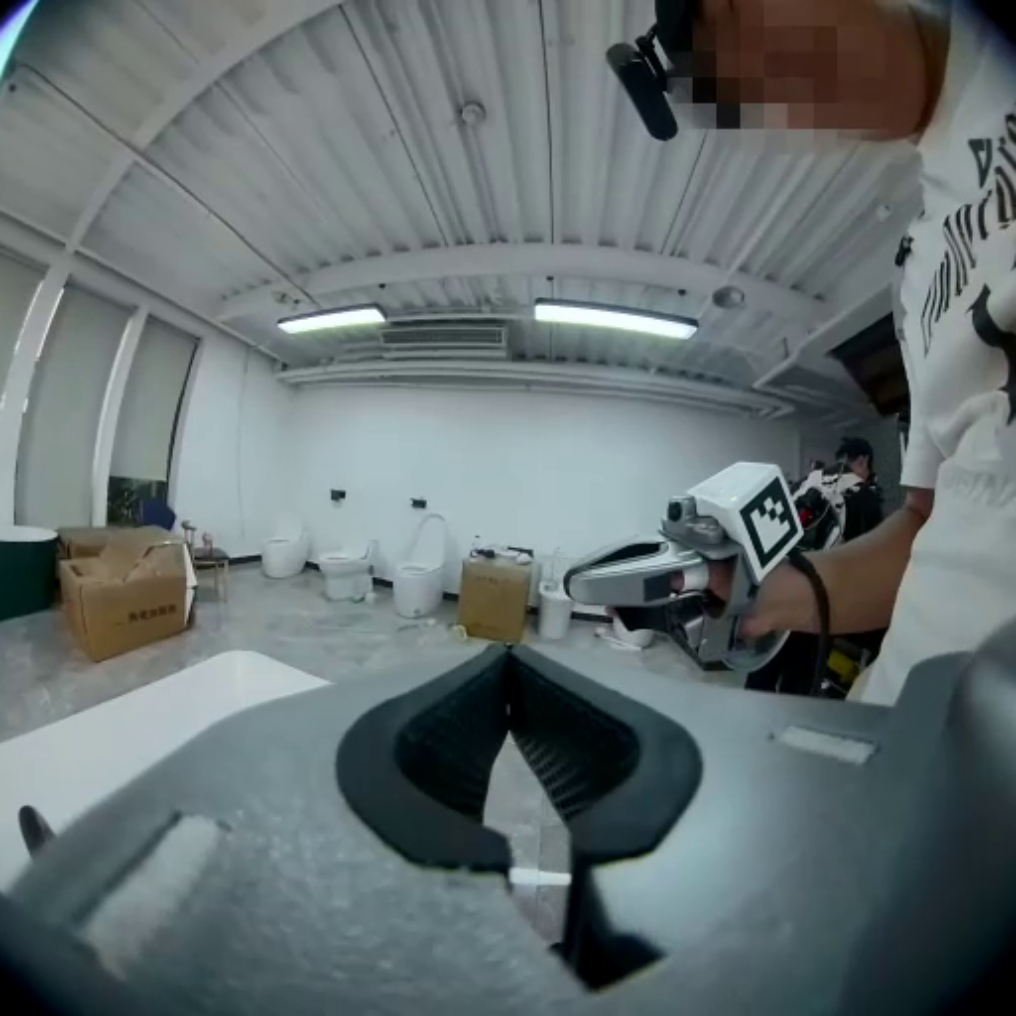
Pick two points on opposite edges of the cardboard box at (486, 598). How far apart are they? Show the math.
Physical size ≈ 55.4 cm
Edges: (461, 595), (526, 603)
Size in pixels = √((526 − 461)² + (603 − 595)²) = 65 px
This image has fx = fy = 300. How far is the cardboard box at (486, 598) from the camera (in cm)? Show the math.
Distance = focal length × physical size / size in pixels = 300 × 55.4 / 65 = 255.7 cm
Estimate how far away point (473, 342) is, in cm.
265.8
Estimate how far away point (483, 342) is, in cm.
264.0
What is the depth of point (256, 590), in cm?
250.7
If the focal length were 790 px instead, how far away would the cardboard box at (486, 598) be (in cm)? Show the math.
Distance = focal length × physical size / size in pixels = 790 × 55.4 / 65 = 673.3 cm
